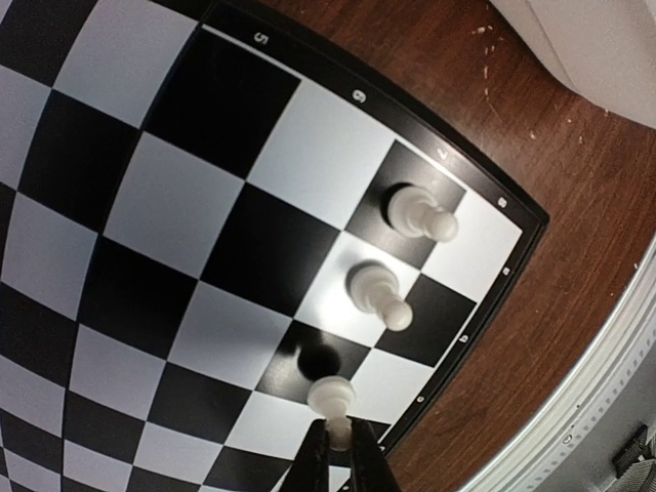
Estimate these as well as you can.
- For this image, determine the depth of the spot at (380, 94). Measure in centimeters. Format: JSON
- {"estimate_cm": 9.1}
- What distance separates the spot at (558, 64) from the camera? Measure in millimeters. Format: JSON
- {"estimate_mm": 97}
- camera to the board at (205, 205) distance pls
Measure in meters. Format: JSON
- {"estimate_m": 0.088}
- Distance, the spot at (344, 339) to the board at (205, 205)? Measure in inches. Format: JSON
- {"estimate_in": 2.4}
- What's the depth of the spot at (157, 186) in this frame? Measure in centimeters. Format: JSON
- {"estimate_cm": 8.3}
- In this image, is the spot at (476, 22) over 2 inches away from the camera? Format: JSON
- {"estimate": true}
